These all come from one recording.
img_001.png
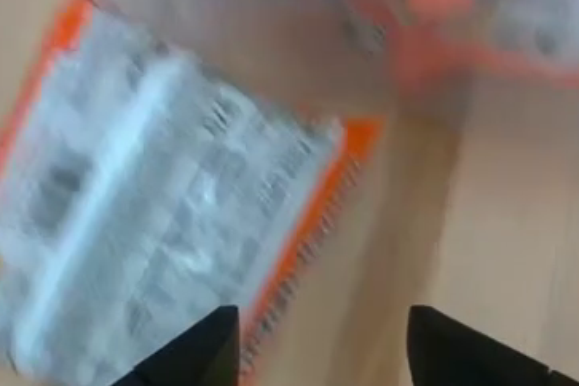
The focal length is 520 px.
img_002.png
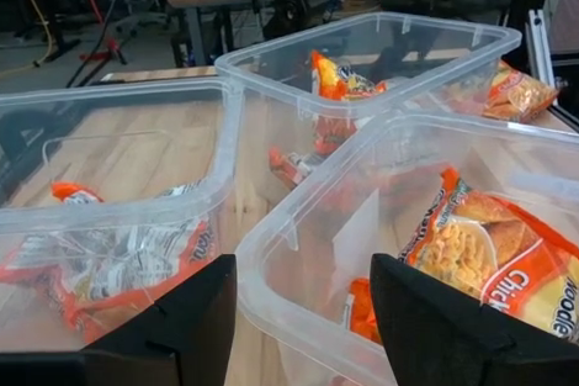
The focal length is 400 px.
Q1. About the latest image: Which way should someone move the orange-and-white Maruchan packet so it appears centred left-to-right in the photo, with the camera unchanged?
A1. left

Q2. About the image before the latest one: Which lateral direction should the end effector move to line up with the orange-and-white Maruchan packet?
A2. left

